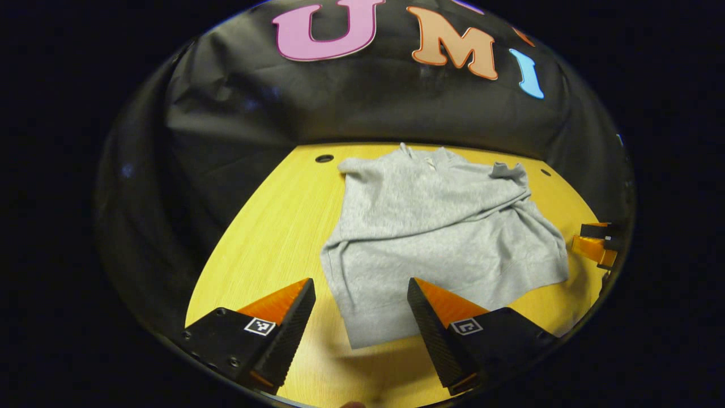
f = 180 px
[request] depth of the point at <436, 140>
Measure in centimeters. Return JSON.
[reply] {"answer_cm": 53.5}
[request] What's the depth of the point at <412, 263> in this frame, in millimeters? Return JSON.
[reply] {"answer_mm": 217}
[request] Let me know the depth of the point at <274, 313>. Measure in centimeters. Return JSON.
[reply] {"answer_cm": 8.2}
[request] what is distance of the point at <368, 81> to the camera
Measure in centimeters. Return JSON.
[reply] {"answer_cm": 39.6}
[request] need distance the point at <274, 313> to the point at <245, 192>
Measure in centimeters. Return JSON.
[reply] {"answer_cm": 64.4}
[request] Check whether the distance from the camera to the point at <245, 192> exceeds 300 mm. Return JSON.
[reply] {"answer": true}
